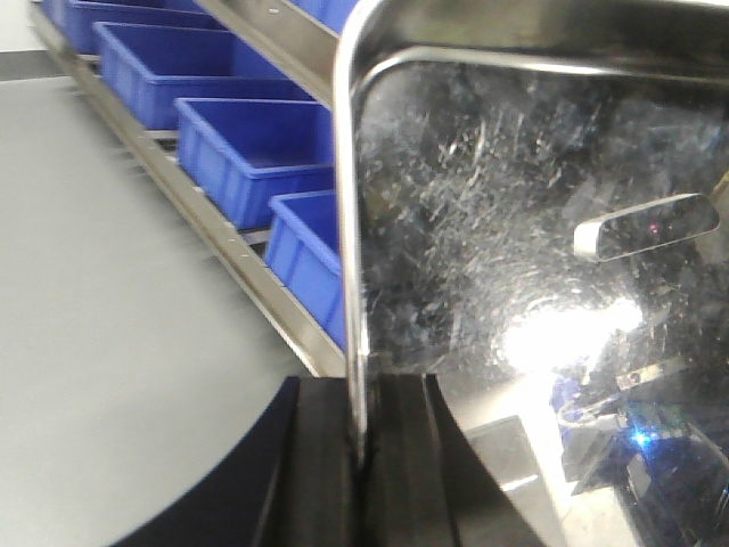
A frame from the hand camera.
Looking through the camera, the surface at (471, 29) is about 6.8 inches away.
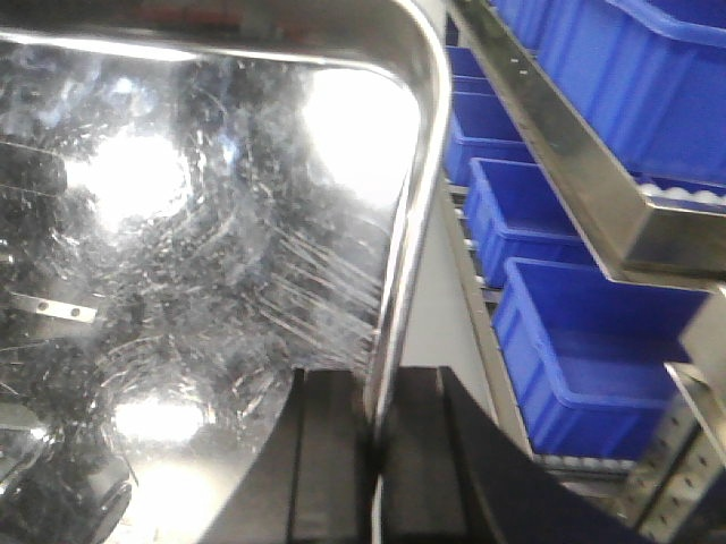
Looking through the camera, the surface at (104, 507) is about 6.6 inches away.
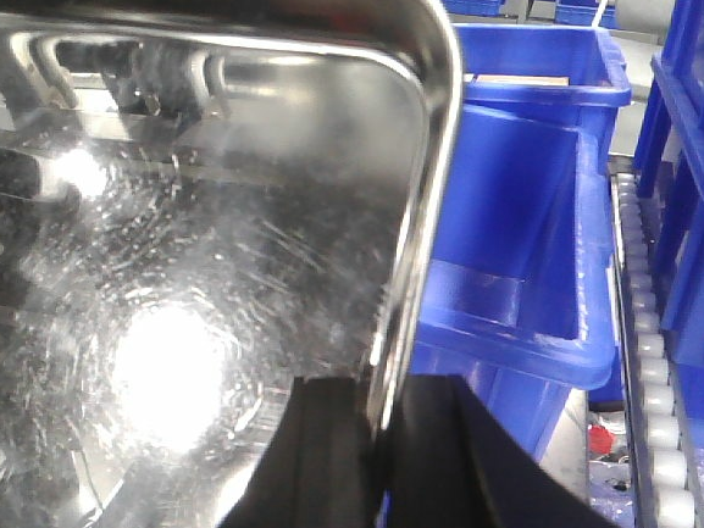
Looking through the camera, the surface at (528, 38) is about 30.7 inches away.
